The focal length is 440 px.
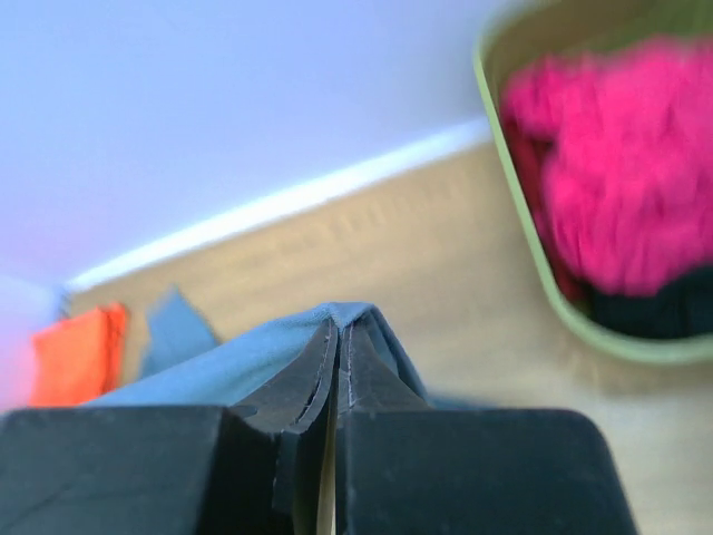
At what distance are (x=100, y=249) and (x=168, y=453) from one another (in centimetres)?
90.0

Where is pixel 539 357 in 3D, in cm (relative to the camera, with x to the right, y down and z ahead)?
(19.9, 9.5, 48.3)

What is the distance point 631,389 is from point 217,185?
60.5cm

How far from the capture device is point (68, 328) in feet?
2.674

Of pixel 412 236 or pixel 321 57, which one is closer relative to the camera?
pixel 321 57

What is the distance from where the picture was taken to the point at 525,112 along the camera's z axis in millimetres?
499

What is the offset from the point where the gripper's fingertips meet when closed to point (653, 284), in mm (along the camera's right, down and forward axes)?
(245, -8, 206)

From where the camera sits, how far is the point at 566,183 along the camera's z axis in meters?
0.419

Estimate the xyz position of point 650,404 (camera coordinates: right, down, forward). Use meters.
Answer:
(0.284, 0.130, 0.425)

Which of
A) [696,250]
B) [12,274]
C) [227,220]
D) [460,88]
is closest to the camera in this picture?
[696,250]

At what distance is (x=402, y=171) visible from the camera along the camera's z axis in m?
0.658

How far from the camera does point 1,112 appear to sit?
510mm

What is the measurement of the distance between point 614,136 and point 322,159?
392mm

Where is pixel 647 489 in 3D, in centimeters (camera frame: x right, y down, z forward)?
(26.7, 20.2, 40.2)

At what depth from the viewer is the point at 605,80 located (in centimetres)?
44.1

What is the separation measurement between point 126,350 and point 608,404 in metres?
0.731

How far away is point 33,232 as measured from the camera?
73.0 centimetres

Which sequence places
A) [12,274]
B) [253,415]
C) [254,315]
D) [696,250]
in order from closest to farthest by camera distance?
[253,415] < [696,250] < [254,315] < [12,274]

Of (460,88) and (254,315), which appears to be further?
(254,315)

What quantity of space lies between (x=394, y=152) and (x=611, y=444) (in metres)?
0.461

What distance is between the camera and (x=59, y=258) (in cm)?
81.2

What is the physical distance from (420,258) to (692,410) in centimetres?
33.0

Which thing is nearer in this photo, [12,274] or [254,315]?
[254,315]

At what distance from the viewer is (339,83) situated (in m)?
0.535

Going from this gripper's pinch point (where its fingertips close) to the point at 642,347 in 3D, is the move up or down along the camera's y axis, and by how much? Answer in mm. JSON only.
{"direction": "down", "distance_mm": 34}

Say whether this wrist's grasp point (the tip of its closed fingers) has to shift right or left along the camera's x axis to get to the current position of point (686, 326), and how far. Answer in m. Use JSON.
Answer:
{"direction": "right", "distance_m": 0.243}

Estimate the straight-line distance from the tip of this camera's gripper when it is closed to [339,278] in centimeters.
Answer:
48.5
